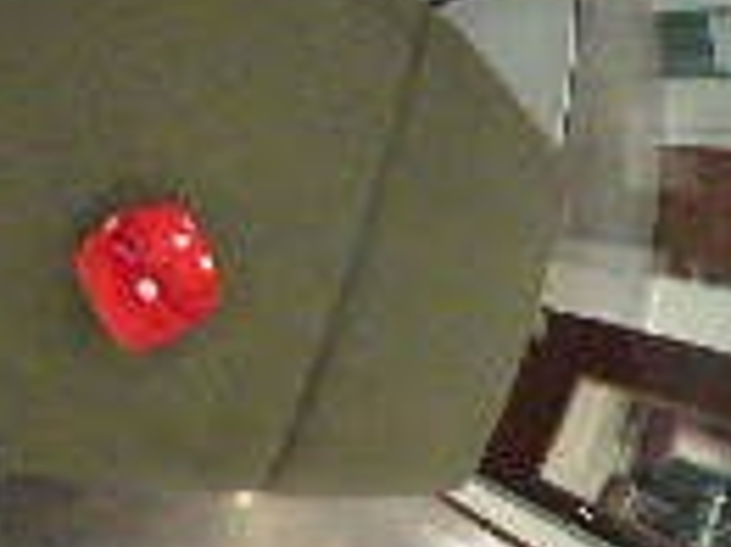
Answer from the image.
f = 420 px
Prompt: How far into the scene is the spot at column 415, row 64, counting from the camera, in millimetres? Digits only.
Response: 570

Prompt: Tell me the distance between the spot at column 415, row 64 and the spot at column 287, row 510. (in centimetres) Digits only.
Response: 117.0

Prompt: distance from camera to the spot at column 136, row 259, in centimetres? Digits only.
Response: 28.5

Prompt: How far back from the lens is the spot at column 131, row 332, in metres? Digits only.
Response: 0.280

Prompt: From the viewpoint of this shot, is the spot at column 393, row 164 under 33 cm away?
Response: No

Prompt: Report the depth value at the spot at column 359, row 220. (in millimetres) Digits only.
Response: 522

